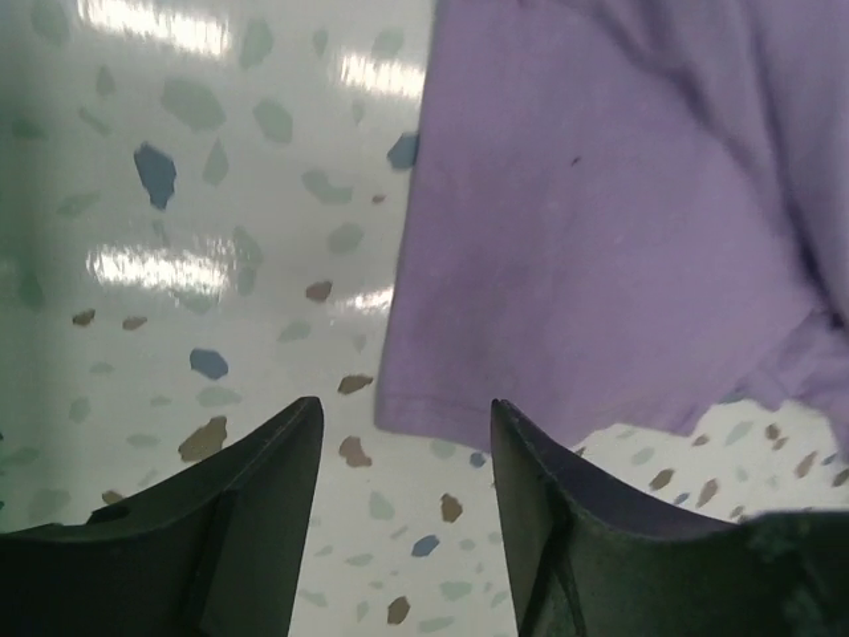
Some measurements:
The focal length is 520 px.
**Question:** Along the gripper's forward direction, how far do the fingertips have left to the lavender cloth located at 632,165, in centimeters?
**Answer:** 11.5

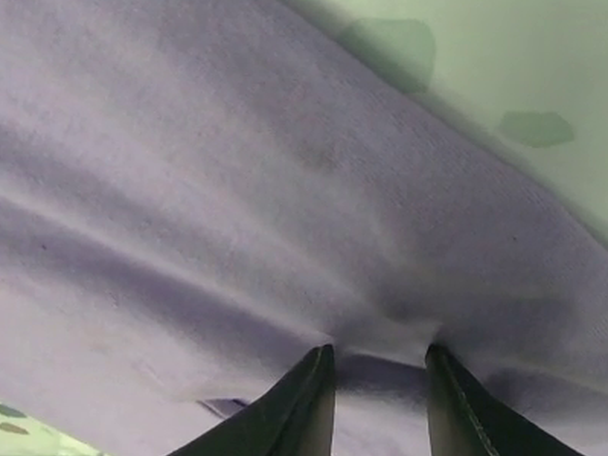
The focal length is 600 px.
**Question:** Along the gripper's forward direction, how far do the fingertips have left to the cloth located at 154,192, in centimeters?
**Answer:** 1.5

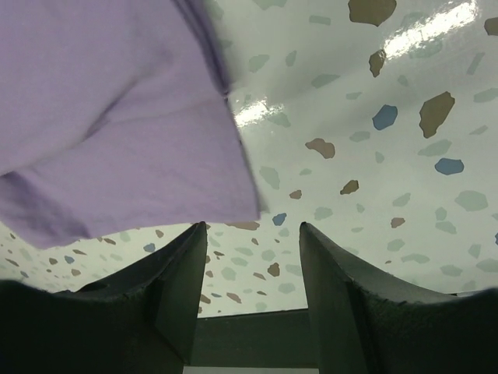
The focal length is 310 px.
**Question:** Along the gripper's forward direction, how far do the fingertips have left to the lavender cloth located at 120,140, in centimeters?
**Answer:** 9.7

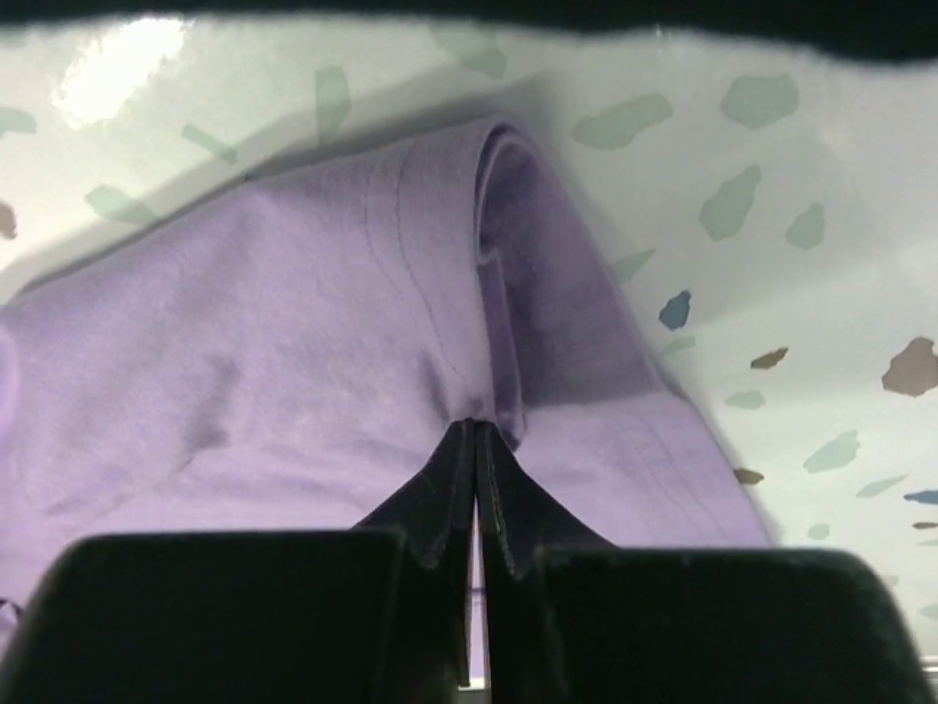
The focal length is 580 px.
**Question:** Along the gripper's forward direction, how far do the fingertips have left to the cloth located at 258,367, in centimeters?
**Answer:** 1.4

